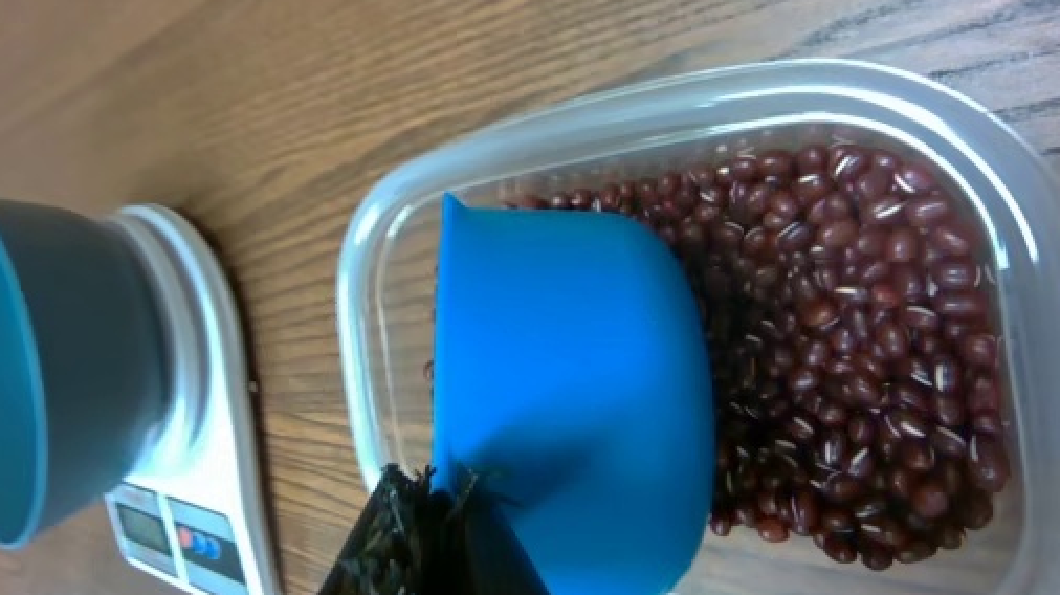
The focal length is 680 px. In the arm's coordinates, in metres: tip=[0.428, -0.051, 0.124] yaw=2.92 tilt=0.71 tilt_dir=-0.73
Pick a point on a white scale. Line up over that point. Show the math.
White scale: at (185, 505)
Where the gripper would land: (723, 344)
Offset right in the image: about -0.273 m
Offset up in the image: about -0.125 m
Image right, in the arm's axes = (cos(yaw), sin(yaw)) = (cos(2.92), sin(2.92)) = (-0.976, 0.220)
Image up, in the arm's axes = (-sin(yaw), cos(yaw)) = (-0.220, -0.976)
Move = offset right * image right + offset up * image up = -0.273 * (-0.976, 0.220) + (-0.125) * (-0.220, -0.976) = (0.294, 0.062) m
Target = tip + move = (0.428, -0.051) + (0.294, 0.062) = (0.722, 0.011) m
Distance to move = sqrt(0.294^2 + 0.062^2) = 0.300 m
Lined up before the move (within 0.02 m)? 0.300 >= 0.02, so no
